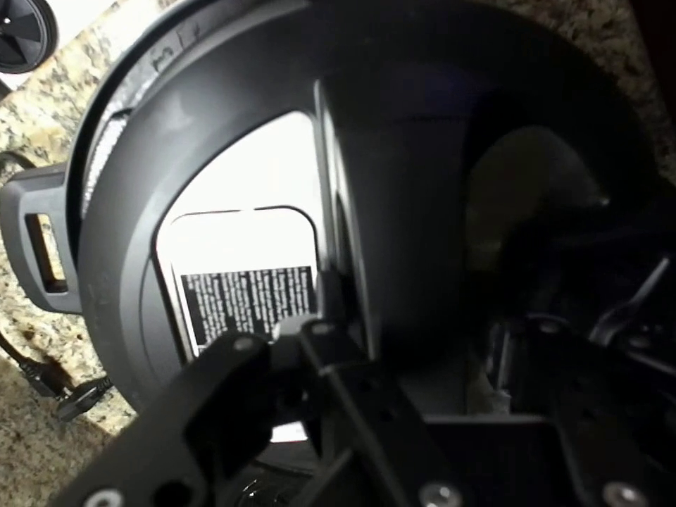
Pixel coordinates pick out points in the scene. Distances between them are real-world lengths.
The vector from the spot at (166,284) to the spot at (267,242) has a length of 38 mm.
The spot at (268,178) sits 157 mm from the camera.
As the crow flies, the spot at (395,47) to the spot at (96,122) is 123 mm.
